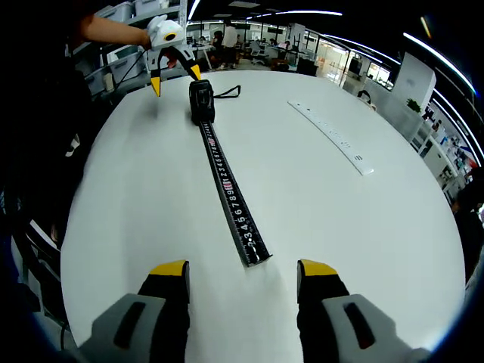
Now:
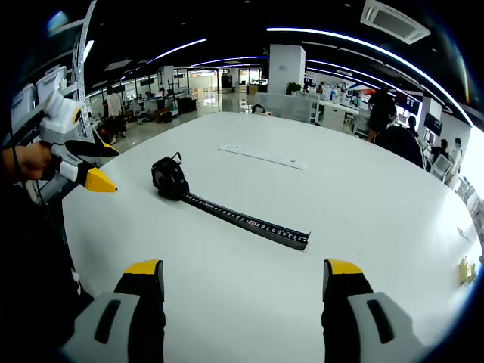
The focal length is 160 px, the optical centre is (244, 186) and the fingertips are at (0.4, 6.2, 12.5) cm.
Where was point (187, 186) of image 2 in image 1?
[212, 115]
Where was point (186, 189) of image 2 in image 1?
[209, 118]
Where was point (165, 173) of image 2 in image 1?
[194, 91]
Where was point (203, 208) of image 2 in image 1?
[205, 142]
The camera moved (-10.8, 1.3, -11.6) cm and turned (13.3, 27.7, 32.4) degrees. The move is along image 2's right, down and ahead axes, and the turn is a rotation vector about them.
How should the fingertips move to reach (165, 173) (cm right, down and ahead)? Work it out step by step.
Same point in image 1: (194, 91)
Lens distortion: too large to triangulate
Estimated depth ≈ 30.6 cm
Right of the camera ≈ -16.5 cm
Down from the camera ≈ -2.8 cm
Offset = (right, down, depth) − fingertips = (-16.5, -2.8, 30.6) − (0.4, 6.2, 12.5) = (-16.9, -9.0, 18.1) cm
Between the fingers? no
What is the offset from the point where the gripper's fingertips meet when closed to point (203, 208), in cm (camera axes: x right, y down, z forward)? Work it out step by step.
Same point in image 1: (205, 142)
Lens distortion: small
Without the rotation = (205, 142) rotated by (-13.3, -27.7, -32.4) degrees = (96, 233)
Parallax in x = 96 − 203 = -107 px
Pixels from centre = 96 − 244 = -148 px
Depth = (focal length × move right − pixels from centre × move ahead) / parallax = (160 × (-10.8) − (-148) × (-11.6)) / (-107) = (-1728 − 1716.8) / (-107) = -3444.8 / (-107) = 32.2 cm
Right of the camera ≈ -8.5 cm
Down from the camera ≈ 4.5 cm
Offset = (right, down, depth) − fingertips = (-8.5, 4.5, 32.2) − (0.4, 6.2, 12.5) = (-8.9, -1.7, 19.7) cm
Between the fingers? no
